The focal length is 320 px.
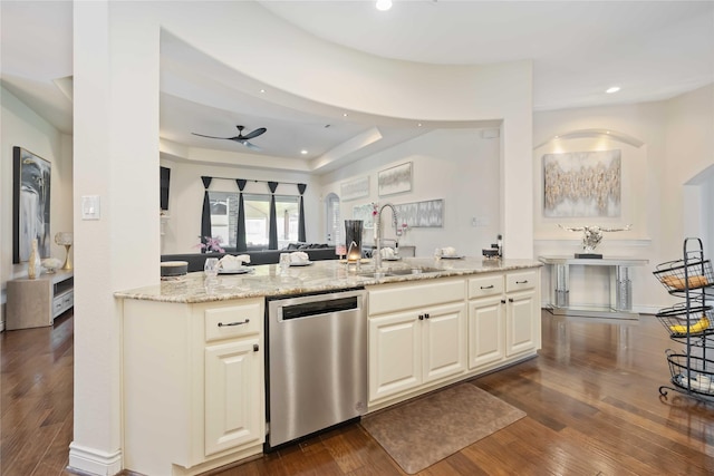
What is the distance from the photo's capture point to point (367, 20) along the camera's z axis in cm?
264

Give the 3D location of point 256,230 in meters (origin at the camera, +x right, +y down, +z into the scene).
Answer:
(-2.72, -0.21, 8.59)

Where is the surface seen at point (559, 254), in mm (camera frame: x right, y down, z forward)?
(2905, 240, 4582)

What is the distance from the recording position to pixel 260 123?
217 inches

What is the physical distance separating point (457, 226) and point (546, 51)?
2.44 m

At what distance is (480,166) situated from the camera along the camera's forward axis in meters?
4.64

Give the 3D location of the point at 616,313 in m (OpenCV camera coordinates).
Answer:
(3.34, 0.98, 4.12)

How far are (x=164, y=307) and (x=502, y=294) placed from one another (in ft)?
7.64

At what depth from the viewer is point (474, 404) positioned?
2.13m

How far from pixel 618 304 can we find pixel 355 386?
421 centimetres

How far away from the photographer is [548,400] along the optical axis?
7.09 feet

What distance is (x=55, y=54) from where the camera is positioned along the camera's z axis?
2883 millimetres

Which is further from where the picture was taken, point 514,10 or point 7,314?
point 7,314

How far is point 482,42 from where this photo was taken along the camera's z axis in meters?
2.96

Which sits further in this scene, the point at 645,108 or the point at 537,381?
the point at 645,108

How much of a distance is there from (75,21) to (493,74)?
338cm

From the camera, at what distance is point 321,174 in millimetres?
9172

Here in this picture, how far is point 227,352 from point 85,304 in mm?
736

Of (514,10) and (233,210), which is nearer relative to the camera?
(514,10)

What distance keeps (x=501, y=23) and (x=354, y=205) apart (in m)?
5.10

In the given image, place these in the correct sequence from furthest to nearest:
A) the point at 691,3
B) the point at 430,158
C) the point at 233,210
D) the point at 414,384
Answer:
the point at 233,210, the point at 430,158, the point at 691,3, the point at 414,384

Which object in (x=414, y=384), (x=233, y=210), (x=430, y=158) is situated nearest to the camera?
(x=414, y=384)

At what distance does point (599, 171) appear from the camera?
450 centimetres
